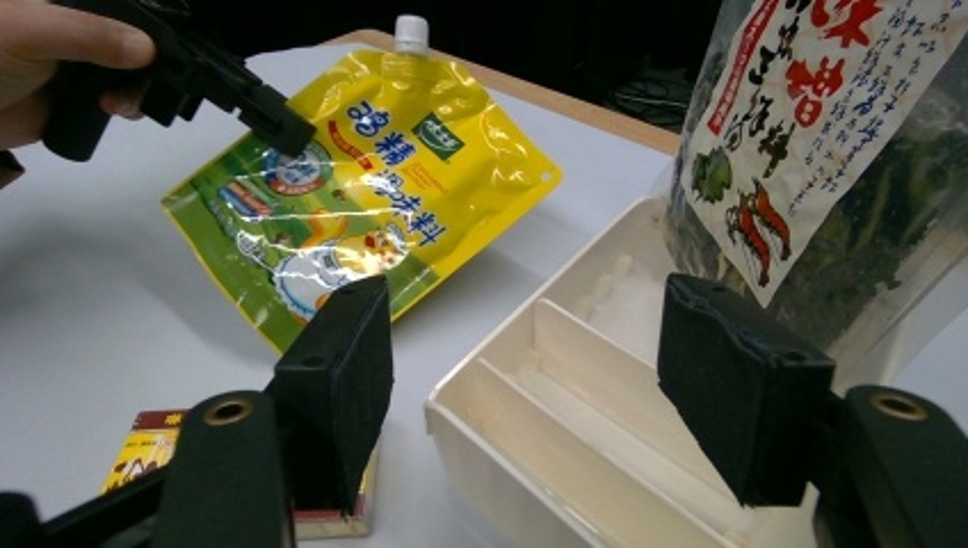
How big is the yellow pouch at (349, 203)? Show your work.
True span ≈ 20.2 cm
Edges: (230, 296), (488, 96)
Span in the image = √((488 − 230)² + (296 − 96)²) = 326 px
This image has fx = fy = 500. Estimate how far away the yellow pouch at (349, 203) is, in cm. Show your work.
Distance = focal length × true span ÷ span in the image = 500 × 20.2 ÷ 326 = 31.0 cm
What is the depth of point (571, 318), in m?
0.237
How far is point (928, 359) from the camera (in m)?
0.293
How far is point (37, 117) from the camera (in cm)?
28.3
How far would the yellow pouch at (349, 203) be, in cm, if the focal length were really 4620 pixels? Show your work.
Distance = focal length × true span ÷ span in the image = 4620 × 20.2 ÷ 326 = 286.3 cm
